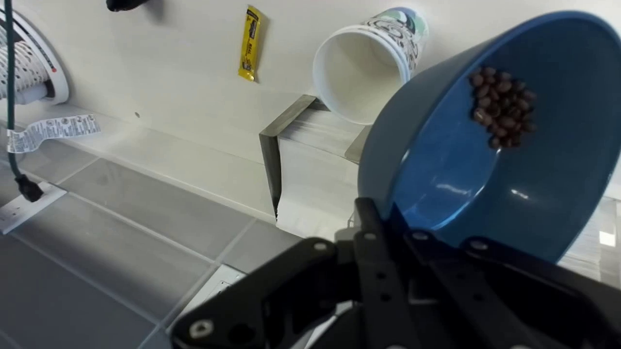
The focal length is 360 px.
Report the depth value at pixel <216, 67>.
About 59.4 centimeters
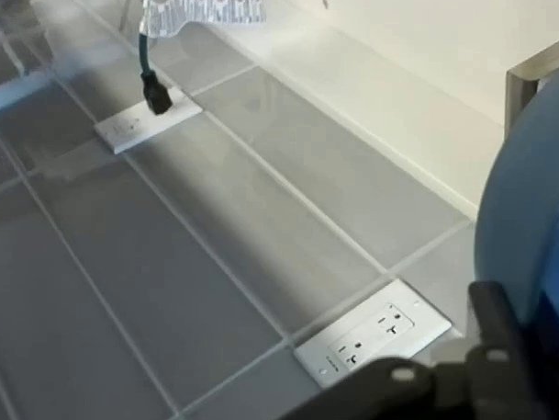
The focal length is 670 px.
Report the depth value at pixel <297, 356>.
About 59.6 centimeters
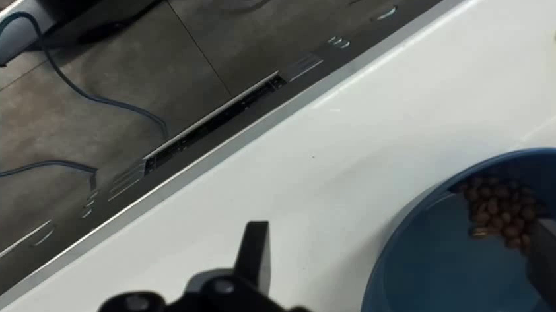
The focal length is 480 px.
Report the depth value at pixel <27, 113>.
About 110.8 centimeters
